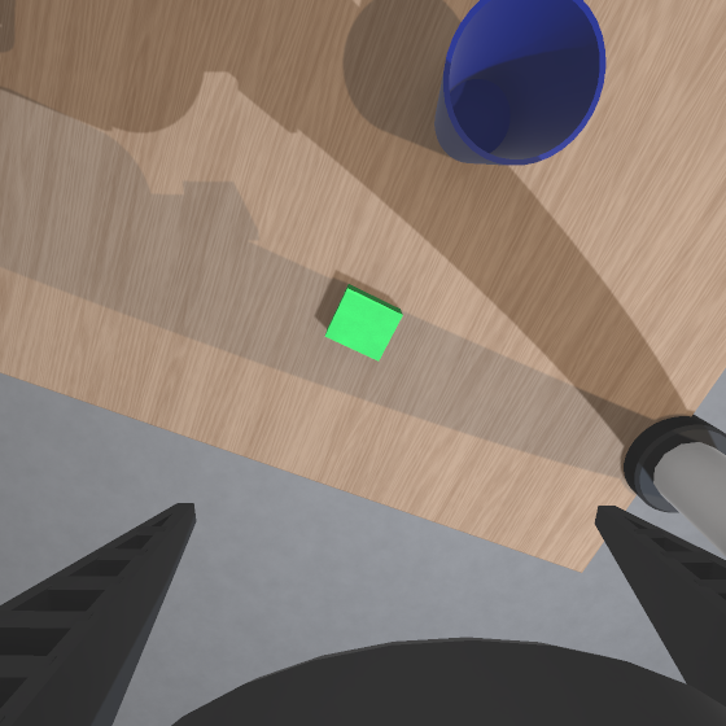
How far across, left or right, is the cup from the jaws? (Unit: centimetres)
9.4 centimetres to the right
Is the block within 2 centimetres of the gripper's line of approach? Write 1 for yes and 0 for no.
1
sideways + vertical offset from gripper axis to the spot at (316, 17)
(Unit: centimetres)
3.9 centimetres to the left / 20.4 centimetres up
